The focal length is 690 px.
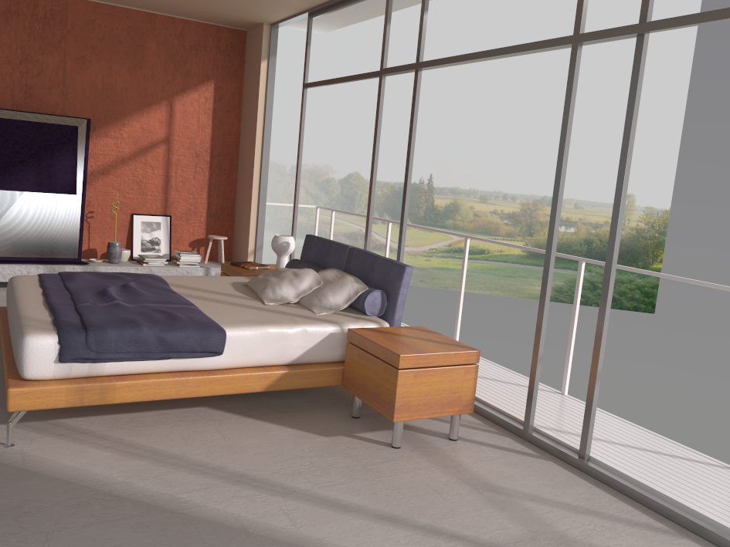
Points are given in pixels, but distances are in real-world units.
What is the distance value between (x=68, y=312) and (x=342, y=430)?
173 centimetres

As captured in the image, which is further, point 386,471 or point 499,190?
point 499,190

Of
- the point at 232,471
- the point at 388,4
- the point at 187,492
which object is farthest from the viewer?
the point at 388,4

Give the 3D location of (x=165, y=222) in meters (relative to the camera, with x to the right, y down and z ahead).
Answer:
(-2.41, -0.62, 8.32)

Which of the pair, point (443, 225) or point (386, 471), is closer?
point (386, 471)

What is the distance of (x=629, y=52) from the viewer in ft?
74.9

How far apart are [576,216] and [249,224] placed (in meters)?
17.9

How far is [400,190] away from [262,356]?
69.1 feet

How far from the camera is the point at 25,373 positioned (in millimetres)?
3544

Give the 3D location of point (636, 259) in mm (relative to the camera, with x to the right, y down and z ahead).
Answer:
(9406, -481, 23596)

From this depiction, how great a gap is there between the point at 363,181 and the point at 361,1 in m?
18.5

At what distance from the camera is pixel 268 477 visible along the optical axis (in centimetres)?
341

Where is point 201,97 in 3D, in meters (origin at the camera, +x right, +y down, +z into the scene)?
(-1.98, -2.13, 8.30)

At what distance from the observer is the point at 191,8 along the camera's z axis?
7554 millimetres

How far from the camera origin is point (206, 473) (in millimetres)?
3391

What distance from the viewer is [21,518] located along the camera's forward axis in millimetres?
2839

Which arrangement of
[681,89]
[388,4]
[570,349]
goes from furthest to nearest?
[681,89] > [388,4] > [570,349]

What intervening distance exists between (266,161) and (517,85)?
17.5 m

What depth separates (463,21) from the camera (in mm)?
23694

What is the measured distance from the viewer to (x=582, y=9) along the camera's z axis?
12.6ft

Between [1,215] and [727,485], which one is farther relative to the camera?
[1,215]

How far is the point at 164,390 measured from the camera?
3.83 metres

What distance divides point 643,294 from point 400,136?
33.3 ft
